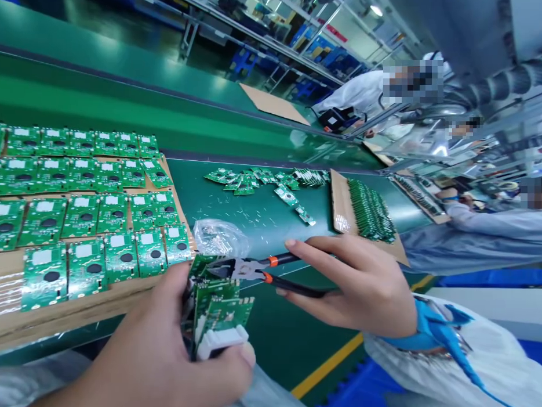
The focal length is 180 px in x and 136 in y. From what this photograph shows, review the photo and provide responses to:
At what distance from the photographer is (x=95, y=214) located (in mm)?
165

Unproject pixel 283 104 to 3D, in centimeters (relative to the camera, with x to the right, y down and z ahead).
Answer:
(5.2, -68.3, 102.4)

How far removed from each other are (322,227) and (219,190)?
1.072 ft

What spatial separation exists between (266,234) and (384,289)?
26.0 cm

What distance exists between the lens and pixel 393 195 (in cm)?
135.2

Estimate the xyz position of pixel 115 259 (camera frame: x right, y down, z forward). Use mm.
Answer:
(-165, 82, 158)

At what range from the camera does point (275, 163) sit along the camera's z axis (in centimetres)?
61.7

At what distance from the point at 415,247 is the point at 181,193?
2279 mm

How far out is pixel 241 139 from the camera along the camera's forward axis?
0.881 meters

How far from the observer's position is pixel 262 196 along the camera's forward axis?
47.3 centimetres

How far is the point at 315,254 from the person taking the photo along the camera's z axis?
0.563 ft

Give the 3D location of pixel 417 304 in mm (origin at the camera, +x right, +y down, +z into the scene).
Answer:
(115, 112, 204)

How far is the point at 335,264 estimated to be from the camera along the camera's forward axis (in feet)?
0.556

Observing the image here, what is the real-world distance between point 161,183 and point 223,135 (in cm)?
62.8

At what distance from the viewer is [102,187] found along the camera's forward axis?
0.604 feet

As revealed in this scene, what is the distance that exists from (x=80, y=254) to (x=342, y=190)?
30.61 inches

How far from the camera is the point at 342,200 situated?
0.725 m
